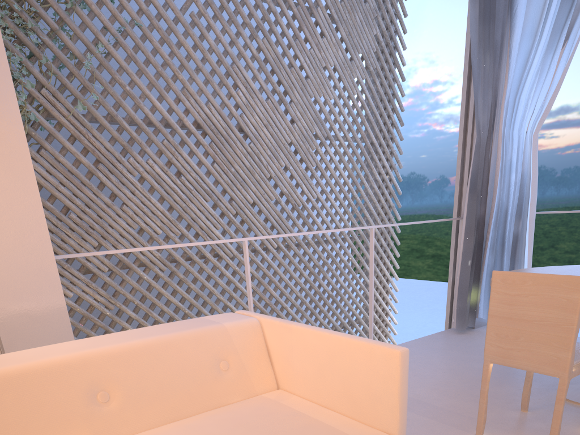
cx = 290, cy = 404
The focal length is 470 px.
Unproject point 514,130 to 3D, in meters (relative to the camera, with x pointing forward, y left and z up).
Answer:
(1.83, -0.88, 1.08)

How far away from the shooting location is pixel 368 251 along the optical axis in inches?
171

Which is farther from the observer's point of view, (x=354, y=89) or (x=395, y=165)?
(x=395, y=165)

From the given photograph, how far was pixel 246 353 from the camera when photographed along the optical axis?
3.18 feet

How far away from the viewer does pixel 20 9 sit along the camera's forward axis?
2.04 m

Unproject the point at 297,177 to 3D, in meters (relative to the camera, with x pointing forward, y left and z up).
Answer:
(3.47, -0.05, 1.69)

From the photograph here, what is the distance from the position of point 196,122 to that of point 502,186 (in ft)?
6.40

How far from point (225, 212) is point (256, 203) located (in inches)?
11.1

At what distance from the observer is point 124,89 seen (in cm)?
253

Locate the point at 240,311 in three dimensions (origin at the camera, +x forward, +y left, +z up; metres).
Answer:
(1.07, 0.11, 0.21)

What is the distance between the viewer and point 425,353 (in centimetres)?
186

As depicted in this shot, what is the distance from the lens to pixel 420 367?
1701mm

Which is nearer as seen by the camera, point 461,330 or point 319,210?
point 461,330

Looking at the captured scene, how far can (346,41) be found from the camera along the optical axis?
137 inches

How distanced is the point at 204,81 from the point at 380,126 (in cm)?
175

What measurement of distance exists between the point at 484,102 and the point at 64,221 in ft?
6.79

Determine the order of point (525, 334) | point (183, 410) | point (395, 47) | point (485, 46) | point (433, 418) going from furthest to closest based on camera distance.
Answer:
point (395, 47), point (485, 46), point (433, 418), point (525, 334), point (183, 410)

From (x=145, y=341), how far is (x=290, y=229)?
9.74 ft

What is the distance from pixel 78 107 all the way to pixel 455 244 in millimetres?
1960

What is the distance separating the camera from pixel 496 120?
185cm

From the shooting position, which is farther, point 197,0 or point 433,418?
point 197,0

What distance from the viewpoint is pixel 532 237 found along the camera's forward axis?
6.18ft

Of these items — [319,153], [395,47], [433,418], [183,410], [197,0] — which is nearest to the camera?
[183,410]
